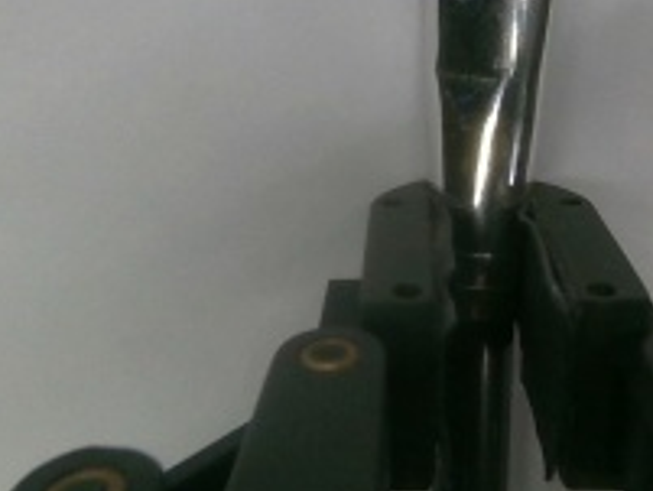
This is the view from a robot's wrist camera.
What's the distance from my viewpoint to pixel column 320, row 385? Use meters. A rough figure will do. Roughly 0.07 m from the viewpoint.
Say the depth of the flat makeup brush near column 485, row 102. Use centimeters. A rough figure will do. It's 8 cm away.
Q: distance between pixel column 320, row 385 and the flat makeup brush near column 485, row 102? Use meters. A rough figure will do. That's roughly 0.04 m.
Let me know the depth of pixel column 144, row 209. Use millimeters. Approximately 111 mm.
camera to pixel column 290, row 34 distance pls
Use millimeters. I'd estimate 102 mm.
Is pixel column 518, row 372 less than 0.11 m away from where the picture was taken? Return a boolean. True
